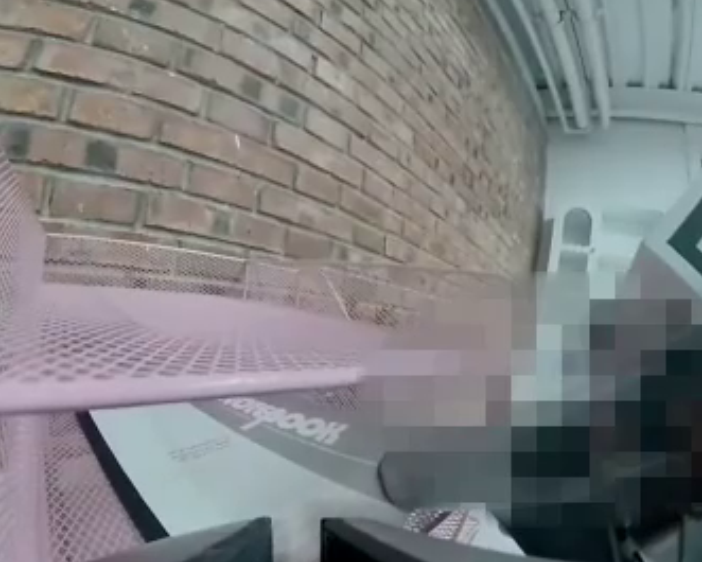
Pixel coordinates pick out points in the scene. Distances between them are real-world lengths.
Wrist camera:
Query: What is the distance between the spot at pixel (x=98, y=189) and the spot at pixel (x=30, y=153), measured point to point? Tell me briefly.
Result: I'd say 92 millimetres.
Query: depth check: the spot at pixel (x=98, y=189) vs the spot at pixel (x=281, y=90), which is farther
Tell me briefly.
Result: My answer is the spot at pixel (x=281, y=90).
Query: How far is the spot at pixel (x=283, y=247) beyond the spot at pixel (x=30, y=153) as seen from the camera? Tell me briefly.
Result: 294 millimetres farther.
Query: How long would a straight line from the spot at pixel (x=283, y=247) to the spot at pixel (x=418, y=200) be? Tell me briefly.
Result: Estimated: 476 millimetres.
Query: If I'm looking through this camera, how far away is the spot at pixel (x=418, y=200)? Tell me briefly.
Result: It's 890 millimetres away.
